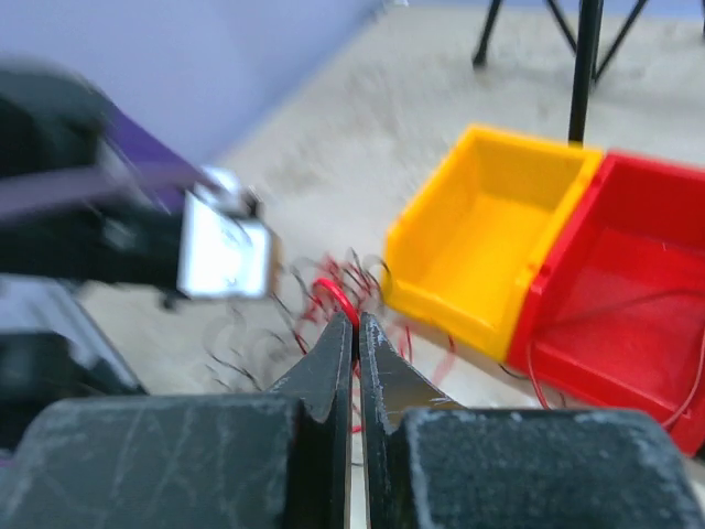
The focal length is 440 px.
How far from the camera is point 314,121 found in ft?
2.063

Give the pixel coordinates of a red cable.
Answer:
[347, 305]

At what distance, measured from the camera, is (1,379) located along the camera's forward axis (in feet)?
1.024

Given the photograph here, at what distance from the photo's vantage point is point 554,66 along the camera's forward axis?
530 millimetres

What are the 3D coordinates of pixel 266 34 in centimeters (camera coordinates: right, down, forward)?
(-15.2, -37.8, 68.8)

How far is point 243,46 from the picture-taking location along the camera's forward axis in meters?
0.670

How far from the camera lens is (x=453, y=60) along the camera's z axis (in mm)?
605

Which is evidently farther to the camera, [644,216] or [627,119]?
[627,119]

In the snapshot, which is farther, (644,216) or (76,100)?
(644,216)

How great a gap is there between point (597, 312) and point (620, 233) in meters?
0.081

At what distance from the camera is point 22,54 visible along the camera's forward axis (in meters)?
0.492

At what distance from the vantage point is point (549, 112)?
1.604ft

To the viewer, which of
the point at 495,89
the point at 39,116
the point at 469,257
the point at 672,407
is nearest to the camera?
the point at 39,116

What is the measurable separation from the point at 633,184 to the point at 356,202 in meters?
0.280

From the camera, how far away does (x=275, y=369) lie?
416 mm

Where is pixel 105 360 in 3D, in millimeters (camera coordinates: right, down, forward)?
(-291, 102, 488)

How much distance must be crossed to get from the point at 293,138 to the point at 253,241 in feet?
1.415

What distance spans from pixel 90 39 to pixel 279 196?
0.300m
